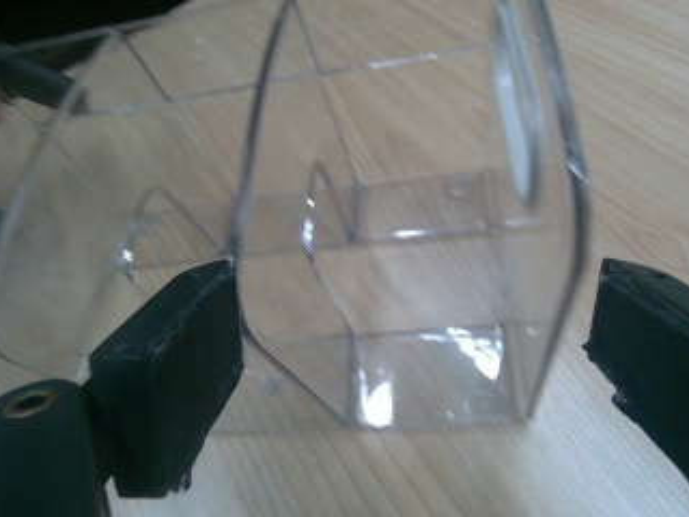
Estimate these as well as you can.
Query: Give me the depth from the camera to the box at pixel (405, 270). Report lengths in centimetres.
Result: 25.0 cm.
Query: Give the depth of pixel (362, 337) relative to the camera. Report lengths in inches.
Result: 9.3 in.
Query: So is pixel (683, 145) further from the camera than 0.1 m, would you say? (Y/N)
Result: Y.
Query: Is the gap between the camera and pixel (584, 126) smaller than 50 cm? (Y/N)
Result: Y.
